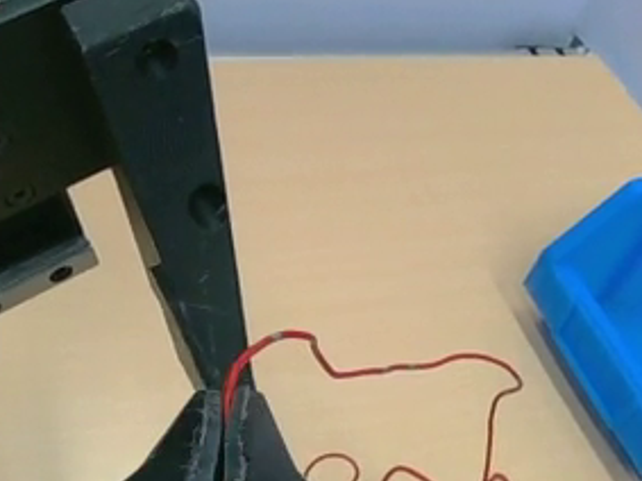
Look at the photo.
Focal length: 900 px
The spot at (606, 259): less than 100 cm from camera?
Yes.

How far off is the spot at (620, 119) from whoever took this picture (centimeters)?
78.7

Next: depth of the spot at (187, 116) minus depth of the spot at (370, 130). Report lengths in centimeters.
-53.0

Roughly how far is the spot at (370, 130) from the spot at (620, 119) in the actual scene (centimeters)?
23.5

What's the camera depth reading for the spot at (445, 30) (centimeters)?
84.3

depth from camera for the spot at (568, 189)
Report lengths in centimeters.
70.1

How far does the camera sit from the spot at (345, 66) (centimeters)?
75.2

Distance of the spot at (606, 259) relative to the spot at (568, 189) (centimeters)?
14.3

